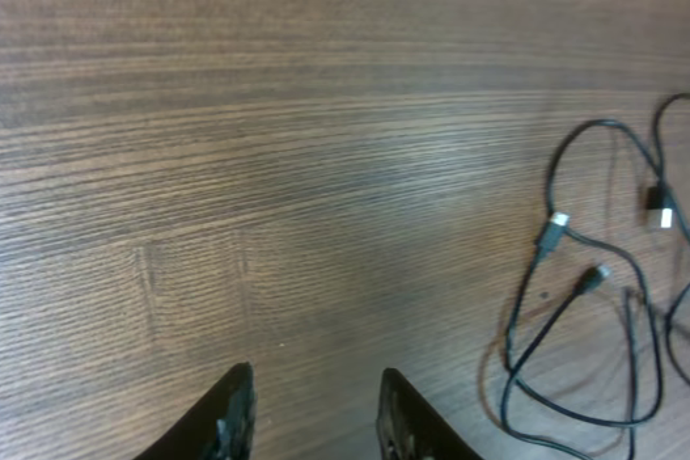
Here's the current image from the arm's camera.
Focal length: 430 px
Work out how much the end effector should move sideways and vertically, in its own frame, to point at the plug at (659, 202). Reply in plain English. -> To center the plug at (659, 202) on the tool axis, the gripper moves 0.237m to the right and 0.035m down.
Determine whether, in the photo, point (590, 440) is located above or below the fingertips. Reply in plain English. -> In the photo, point (590, 440) is below the fingertips.
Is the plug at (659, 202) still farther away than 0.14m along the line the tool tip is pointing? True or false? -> True
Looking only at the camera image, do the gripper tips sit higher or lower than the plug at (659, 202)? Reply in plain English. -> In the camera image, the gripper tips appear lower than the plug at (659, 202).
